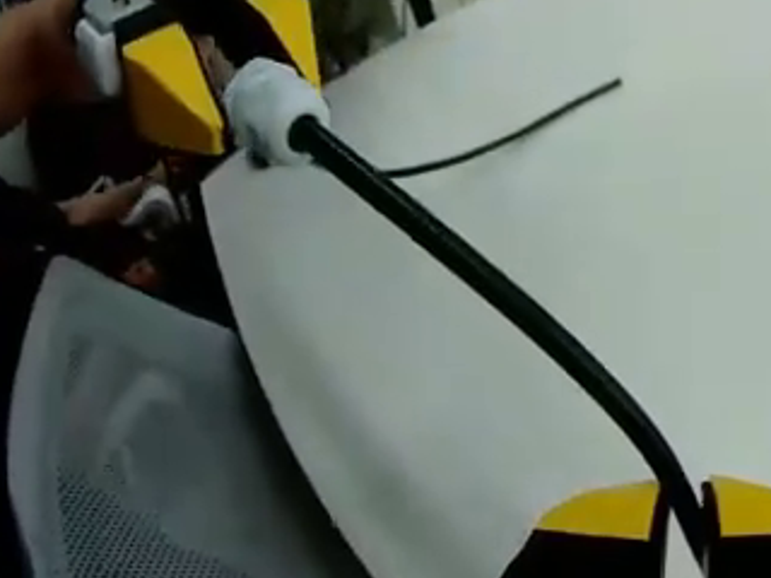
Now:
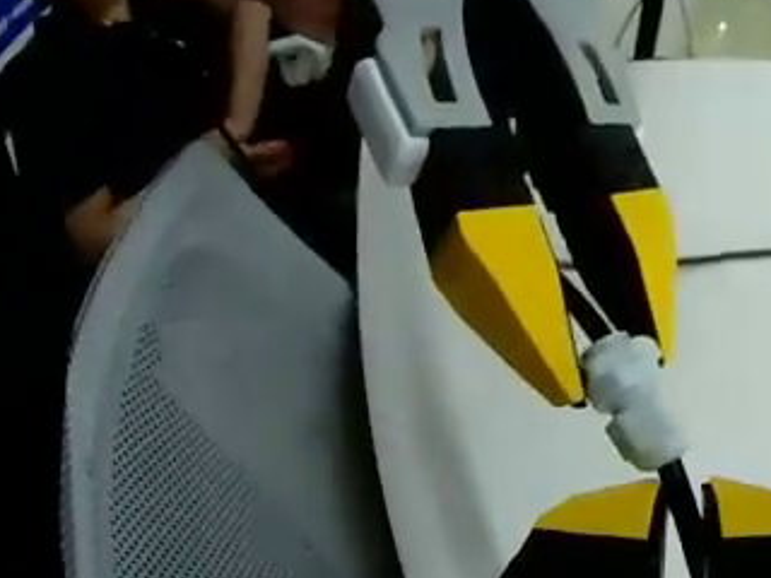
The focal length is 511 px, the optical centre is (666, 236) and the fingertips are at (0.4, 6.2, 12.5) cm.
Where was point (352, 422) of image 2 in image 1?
[276, 451]
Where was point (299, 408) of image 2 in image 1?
[231, 469]
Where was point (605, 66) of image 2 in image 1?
out of view
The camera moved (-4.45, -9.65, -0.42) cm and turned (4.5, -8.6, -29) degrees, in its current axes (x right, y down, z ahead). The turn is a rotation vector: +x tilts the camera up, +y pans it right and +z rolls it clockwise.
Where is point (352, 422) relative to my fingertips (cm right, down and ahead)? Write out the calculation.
In image 1: (276, 451)
Lens distortion: too large to triangulate
Estimated depth ≈ 25.6 cm
Right of the camera ≈ -19.3 cm
Down from the camera ≈ 11.5 cm
Offset = (right, down, depth) − fingertips = (-19.3, 11.5, 25.6) − (0.4, 6.2, 12.5) = (-19.7, 5.3, 13.1) cm
Would the fingertips close on that exact spot? no
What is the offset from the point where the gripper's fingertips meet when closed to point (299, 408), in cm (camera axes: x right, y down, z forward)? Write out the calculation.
In image 1: (231, 469)
Lens distortion: too large to triangulate
Estimated depth ≈ 22.2 cm
Right of the camera ≈ -20.7 cm
Down from the camera ≈ 9.7 cm
Offset = (right, down, depth) − fingertips = (-20.7, 9.7, 22.2) − (0.4, 6.2, 12.5) = (-21.1, 3.5, 9.7) cm
Would the fingertips close on that exact spot? no
